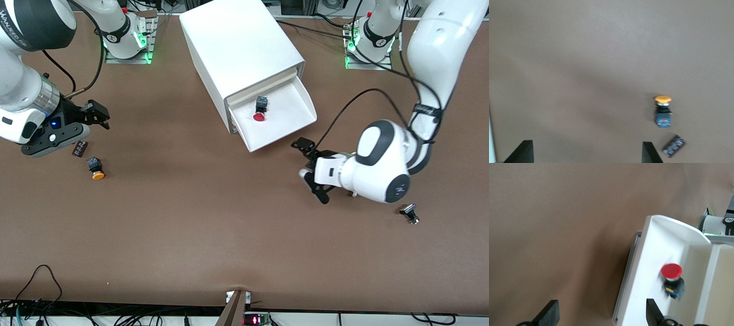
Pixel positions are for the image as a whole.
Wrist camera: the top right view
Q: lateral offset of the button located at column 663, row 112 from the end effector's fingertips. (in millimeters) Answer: right by 178 mm
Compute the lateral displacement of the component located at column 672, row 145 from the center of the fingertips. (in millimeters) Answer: right by 210 mm
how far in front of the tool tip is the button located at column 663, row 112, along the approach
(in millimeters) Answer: 323 mm
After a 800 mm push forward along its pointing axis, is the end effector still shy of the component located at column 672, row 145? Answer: no
